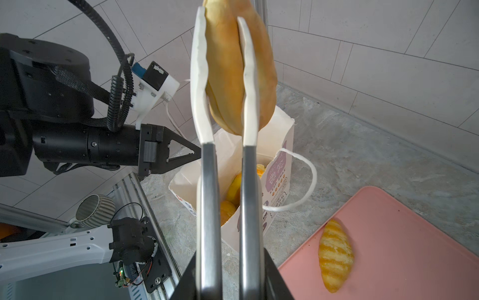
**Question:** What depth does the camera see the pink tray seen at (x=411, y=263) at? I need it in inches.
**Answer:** approximately 13.9 in

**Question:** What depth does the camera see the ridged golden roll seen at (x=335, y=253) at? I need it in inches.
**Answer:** approximately 14.0 in

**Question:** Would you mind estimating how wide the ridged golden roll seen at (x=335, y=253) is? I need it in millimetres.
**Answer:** approximately 69 mm

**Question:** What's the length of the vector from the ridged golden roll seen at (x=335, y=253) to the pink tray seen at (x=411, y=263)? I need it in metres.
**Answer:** approximately 0.162 m

